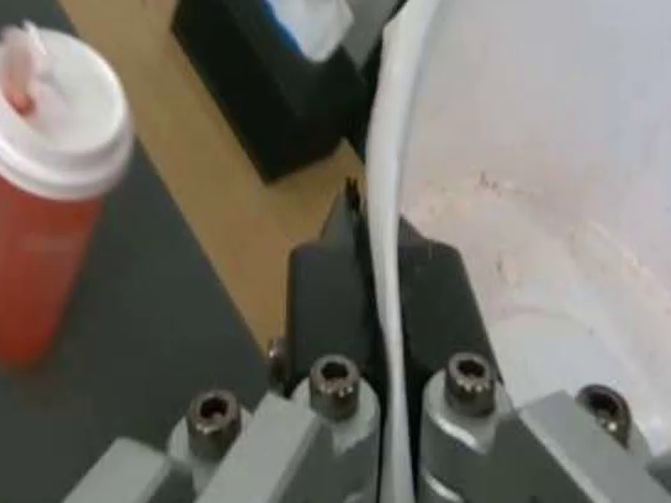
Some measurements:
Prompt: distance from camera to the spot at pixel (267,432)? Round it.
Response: 8 centimeters

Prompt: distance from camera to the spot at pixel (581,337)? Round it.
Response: 19 centimeters

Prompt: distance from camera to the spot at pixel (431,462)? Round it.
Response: 9 centimeters

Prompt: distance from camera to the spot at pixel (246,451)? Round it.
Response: 8 centimeters

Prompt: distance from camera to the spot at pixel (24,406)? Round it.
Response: 43 centimeters

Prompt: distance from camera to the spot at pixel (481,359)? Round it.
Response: 10 centimeters

